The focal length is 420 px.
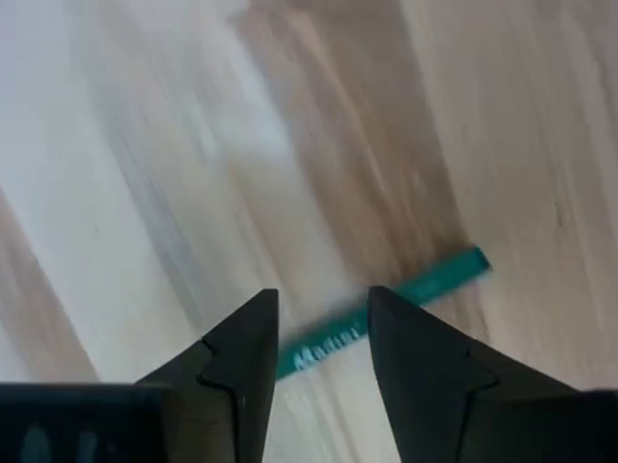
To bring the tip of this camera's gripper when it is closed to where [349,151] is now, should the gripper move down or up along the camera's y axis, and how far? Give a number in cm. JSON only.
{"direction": "up", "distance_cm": 4.1}

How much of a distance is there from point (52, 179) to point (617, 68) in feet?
0.500

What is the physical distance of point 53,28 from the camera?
11.1 cm

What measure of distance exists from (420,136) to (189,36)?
6.4 centimetres

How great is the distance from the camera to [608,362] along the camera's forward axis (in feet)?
0.381

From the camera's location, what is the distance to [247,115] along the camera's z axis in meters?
0.110

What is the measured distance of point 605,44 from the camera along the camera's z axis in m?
0.095

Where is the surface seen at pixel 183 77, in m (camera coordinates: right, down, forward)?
(-0.034, -0.041, 0.110)

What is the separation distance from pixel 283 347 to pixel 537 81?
0.099 metres

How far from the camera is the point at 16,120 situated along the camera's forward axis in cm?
12.1

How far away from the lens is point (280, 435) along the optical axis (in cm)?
14.1

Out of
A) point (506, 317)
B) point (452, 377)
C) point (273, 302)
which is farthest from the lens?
point (506, 317)

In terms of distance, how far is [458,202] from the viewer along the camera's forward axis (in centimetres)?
10.9

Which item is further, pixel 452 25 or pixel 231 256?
pixel 231 256

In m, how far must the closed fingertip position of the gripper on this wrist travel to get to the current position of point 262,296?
0.020

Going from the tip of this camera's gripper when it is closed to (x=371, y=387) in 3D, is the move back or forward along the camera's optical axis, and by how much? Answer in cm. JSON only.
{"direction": "forward", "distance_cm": 2.0}

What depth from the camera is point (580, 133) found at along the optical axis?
0.330ft

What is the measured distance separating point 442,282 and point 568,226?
33 mm

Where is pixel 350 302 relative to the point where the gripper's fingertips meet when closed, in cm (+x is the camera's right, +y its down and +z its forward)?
(0.8, 0.1, 1.3)

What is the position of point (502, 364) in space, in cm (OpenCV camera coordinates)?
(3.0, 2.1, 6.6)

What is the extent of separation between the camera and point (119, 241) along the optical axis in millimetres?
128

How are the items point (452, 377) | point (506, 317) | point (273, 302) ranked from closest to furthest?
1. point (452, 377)
2. point (273, 302)
3. point (506, 317)

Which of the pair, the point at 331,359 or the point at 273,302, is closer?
the point at 273,302

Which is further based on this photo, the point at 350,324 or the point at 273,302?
the point at 350,324

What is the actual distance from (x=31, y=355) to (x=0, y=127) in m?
0.083

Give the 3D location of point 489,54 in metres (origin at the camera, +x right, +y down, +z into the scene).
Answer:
(0.042, -0.041, 0.098)

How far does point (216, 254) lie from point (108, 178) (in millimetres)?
40
